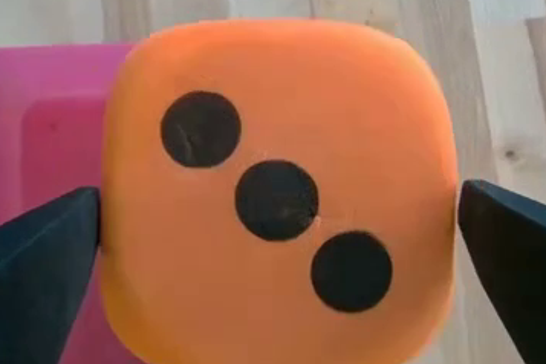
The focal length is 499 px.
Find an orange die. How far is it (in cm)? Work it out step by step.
Position in the image: (275, 210)
Endpoints: (103, 201), (455, 201)
Span in the image = 455 − 103 = 352 px
True span ≈ 7.4 cm
Distance from the camera = focal length × true span ÷ span in the image = 499 × 7.4 ÷ 352 = 10.5 cm
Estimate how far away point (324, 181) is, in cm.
10.4
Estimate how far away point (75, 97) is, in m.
0.27
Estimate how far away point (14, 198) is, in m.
0.26
